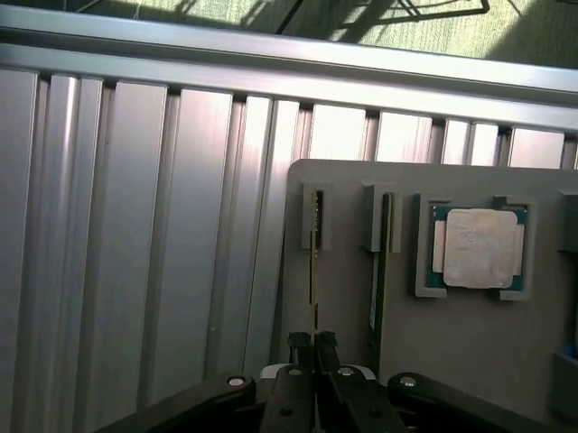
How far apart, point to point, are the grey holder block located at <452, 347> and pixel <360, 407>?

approx. 15.1 cm

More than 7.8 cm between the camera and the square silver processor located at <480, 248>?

yes

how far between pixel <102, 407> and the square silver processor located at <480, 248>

approx. 24.4 cm

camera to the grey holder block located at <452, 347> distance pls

approx. 20.8 cm

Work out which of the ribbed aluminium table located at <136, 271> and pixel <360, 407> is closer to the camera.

pixel <360, 407>

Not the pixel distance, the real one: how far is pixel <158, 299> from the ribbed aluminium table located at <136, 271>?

approx. 2.2 cm

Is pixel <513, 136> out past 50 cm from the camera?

no

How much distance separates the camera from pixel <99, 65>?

approx. 21.2 cm

